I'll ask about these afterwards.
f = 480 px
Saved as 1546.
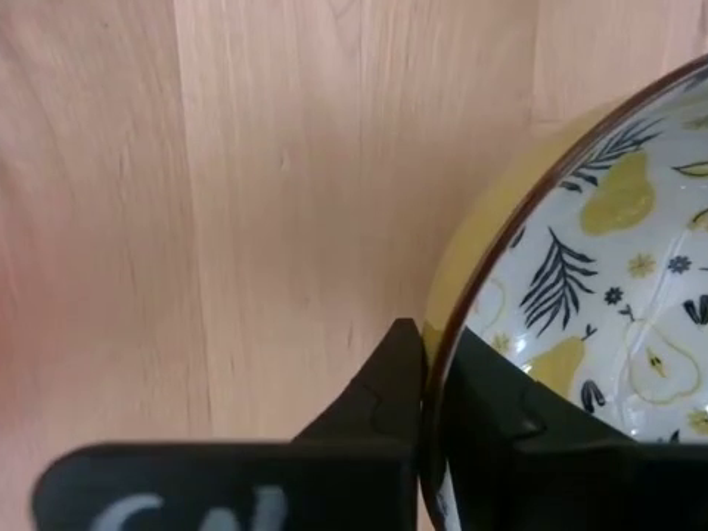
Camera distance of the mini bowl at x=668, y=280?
Around 12.7 centimeters.
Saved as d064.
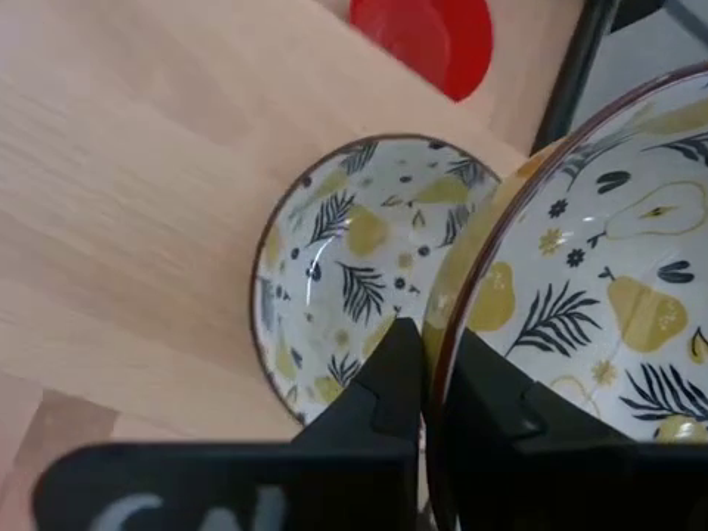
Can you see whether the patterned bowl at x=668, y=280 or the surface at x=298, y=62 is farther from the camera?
The surface at x=298, y=62.
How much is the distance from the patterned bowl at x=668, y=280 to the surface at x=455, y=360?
Around 10.0 centimeters.
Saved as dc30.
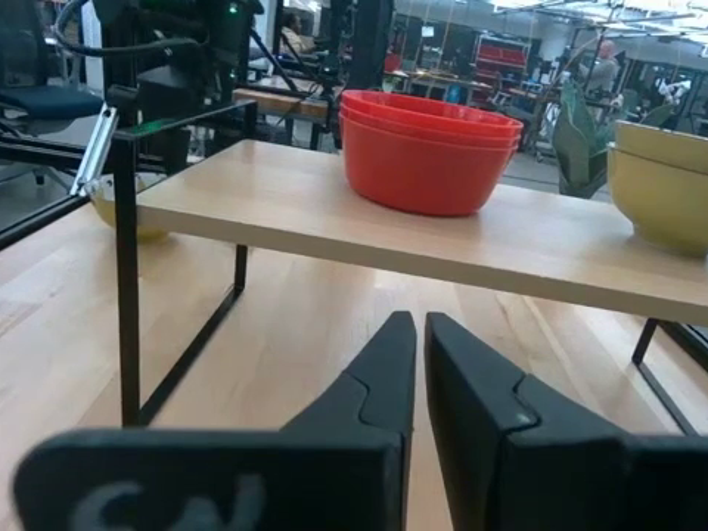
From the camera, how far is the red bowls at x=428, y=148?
Around 27.2 centimeters.
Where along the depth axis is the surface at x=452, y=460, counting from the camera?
Around 8.3 centimeters.
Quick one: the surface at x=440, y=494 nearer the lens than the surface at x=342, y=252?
No.
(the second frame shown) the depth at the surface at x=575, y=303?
Around 13.7 centimeters.
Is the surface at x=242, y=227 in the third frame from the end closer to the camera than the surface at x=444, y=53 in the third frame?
Yes.
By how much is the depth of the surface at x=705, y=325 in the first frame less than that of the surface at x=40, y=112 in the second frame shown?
5.5 centimeters.
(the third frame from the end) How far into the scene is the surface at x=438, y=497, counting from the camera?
Around 8.4 centimeters.
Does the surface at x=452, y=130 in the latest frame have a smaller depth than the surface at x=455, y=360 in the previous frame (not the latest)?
No.
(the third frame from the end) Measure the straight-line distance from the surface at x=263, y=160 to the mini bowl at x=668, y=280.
Around 11.3 centimeters.
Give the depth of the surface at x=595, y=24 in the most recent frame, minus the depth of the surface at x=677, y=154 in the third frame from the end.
252.7 centimeters.
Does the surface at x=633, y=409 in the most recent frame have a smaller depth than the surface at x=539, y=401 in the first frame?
No.
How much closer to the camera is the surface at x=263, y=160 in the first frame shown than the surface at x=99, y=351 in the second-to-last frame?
7.9 centimeters.
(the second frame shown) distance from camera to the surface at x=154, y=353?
Around 20.3 centimeters.
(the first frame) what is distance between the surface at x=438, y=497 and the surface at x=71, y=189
Around 10.6 centimeters.
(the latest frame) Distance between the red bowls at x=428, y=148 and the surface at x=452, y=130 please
Around 1.7 centimeters.
